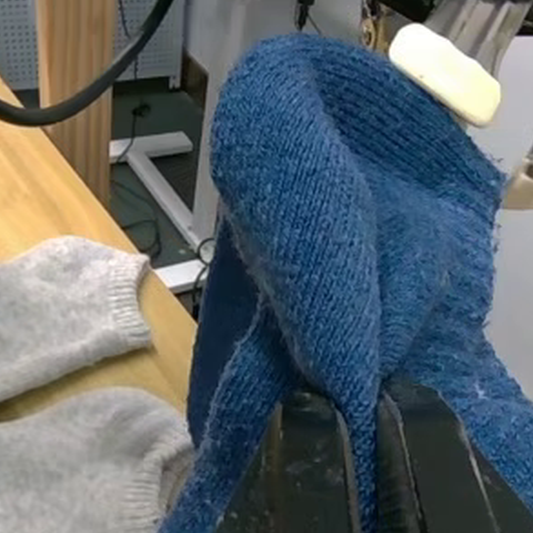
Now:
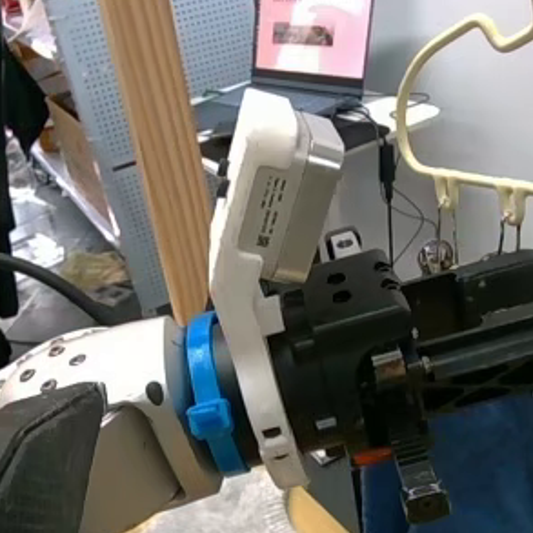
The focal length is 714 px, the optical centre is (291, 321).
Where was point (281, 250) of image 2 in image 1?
out of view
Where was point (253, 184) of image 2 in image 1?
out of view
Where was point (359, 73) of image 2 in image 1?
out of view
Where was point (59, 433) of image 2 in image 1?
on the gripper
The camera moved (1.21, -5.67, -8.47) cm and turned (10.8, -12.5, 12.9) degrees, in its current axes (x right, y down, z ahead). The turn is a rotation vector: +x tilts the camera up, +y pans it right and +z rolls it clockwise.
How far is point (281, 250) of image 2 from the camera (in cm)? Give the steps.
In image 1: out of view, so can't triangulate
Depth by eye ≈ 20.3 cm
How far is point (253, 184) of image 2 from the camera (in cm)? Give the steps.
In image 1: out of view, so can't triangulate
Depth by eye ≈ 19.0 cm
